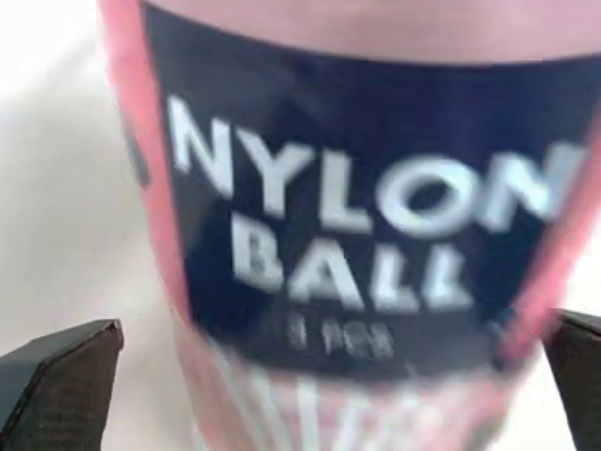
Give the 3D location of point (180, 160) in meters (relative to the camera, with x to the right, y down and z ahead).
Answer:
(-0.013, -0.007, 0.066)

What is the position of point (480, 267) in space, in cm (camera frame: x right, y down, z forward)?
(2.0, 0.5, 6.5)

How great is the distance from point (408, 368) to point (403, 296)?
0.041ft

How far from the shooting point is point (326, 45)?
5.5 cm

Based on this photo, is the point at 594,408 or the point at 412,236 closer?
the point at 412,236

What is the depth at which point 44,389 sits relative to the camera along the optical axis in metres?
0.071

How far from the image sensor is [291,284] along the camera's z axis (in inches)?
2.57

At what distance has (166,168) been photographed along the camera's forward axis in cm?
6.8

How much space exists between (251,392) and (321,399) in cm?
1.1

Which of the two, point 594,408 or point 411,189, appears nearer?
point 411,189

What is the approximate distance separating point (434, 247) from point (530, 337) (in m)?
0.027

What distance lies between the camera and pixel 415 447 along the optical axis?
0.088 m

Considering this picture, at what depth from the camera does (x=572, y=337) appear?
87 millimetres

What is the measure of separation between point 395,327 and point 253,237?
1.9cm

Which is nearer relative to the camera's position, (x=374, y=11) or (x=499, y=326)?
(x=374, y=11)

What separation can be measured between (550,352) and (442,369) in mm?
28

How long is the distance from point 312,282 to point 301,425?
2.8 centimetres

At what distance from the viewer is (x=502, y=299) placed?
7.1cm

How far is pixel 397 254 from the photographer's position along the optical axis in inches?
2.42

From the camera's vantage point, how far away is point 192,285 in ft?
0.252

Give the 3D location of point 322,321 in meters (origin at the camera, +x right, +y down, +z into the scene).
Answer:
(0.003, 0.011, 0.066)
